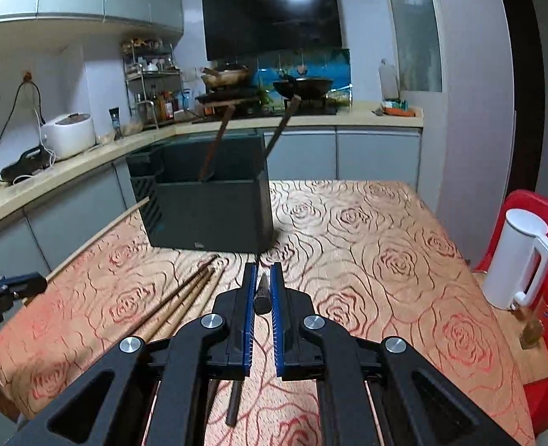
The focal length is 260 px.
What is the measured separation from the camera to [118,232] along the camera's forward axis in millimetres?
475

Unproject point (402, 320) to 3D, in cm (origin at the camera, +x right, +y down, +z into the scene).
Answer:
(13.9, 10.6, 24.3)

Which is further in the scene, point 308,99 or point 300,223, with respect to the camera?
point 308,99

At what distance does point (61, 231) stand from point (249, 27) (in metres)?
1.452

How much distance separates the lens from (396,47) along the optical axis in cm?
119.2

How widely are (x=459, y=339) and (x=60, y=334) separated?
46.8 cm

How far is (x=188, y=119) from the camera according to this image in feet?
4.744

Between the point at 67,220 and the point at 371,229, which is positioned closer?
the point at 371,229

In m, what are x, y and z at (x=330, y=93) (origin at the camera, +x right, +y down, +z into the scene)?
(0.356, -0.795, 1.451)

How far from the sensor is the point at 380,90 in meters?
1.368

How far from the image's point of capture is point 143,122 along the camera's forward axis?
52.75 inches

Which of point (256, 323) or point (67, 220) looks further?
point (67, 220)

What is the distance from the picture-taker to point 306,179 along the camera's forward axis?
46.65 inches

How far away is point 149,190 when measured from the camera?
363 mm

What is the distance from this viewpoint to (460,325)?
0.712 feet

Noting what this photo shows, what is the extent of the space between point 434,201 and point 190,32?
5.962ft

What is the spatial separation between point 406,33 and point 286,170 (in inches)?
38.27

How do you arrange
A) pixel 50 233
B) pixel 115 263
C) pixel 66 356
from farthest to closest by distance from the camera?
pixel 50 233 → pixel 115 263 → pixel 66 356

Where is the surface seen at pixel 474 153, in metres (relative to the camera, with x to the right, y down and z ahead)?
(0.701, -0.226, 0.687)

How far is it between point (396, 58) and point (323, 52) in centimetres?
45.7

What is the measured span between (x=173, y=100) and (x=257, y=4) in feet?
2.691

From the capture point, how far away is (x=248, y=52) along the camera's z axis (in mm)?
1327

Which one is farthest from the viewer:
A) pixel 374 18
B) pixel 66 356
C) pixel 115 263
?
pixel 374 18
